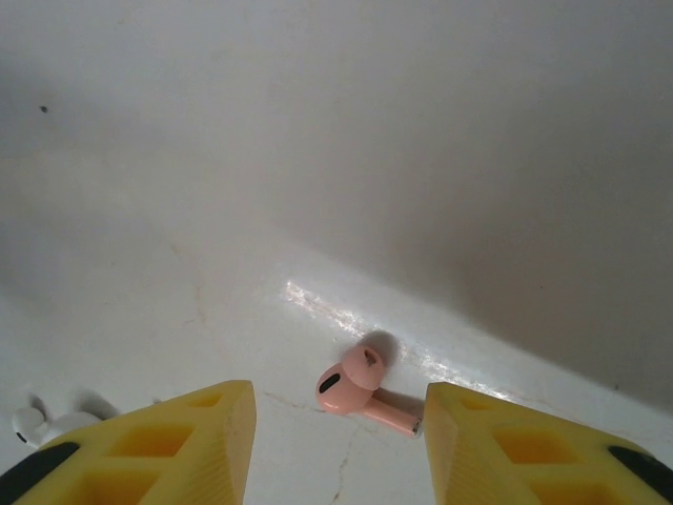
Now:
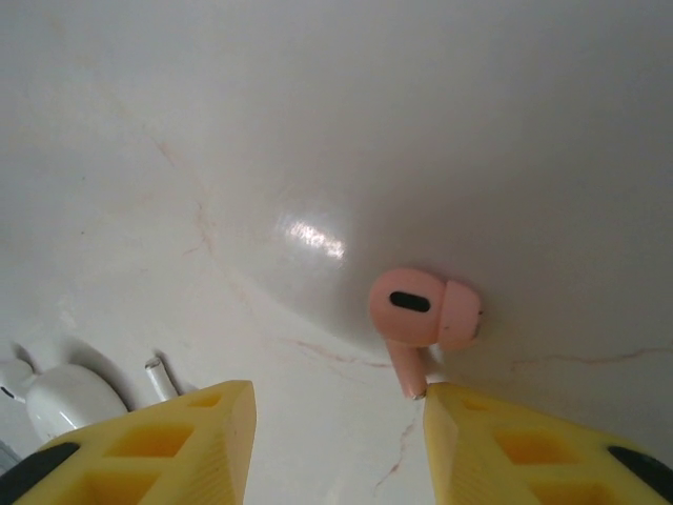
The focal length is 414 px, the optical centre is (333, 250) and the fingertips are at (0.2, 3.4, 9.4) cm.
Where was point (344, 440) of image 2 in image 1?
[298, 473]
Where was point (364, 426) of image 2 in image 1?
[313, 461]
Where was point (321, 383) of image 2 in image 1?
[281, 425]
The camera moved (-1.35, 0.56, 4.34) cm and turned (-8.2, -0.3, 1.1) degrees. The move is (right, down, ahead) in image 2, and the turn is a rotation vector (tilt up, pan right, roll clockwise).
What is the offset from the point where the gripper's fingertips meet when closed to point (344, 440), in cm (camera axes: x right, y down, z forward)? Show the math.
Same point in image 1: (298, 473)
Lens distortion: small
With the camera's turn undone = (298, 473) rotated by (8.2, 0.3, -1.1) degrees = (306, 402)
Shift in x = 306 - 344 = -38 px
Pixels from centre = 306 - 333 = -27 px
Depth = (focal length * move right - pixels from centre * move ahead) / shift = (414 * (-1.35) - (-27) * 4.34) / (-38) = (-558.9 - (-117.18)) / (-38) = -441.72 / (-38) = 11.6 cm
Right of the camera = (x - centre x) * depth / focal length = (344 - 333) * 11.6 / 414 = 0.3 cm
Down from the camera = (y - centre y) * depth / focal length = (440 - 250) * 11.6 / 414 = 5.3 cm
Offset = (right, down, depth) - fingertips = (0.3, 5.3, 11.6) - (0.2, 3.4, 9.4) = (0.1, 1.9, 2.2) cm
If I closed now, would that point be between the fingertips? no
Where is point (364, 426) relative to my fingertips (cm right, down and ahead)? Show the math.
Same point in image 1: (313, 461)
Lens distortion: small
With the camera's turn undone = (313, 461) rotated by (8.2, 0.3, -1.1) degrees = (320, 391)
Shift in x = 320 - 364 = -44 px
Pixels from centre = 320 - 333 = -13 px
Depth = (focal length * move right - pixels from centre * move ahead) / shift = (414 * (-1.35) - (-13) * 4.34) / (-44) = (-558.9 - (-56.42)) / (-44) = -502.48 / (-44) = 11.4 cm
Right of the camera = (x - centre x) * depth / focal length = (364 - 333) * 11.4 / 414 = 0.9 cm
Down from the camera = (y - centre y) * depth / focal length = (426 - 250) * 11.4 / 414 = 4.8 cm
Offset = (right, down, depth) - fingertips = (0.9, 4.8, 11.4) - (0.2, 3.4, 9.4) = (0.7, 1.4, 2.0) cm
If I closed now, would that point be between the fingertips? no
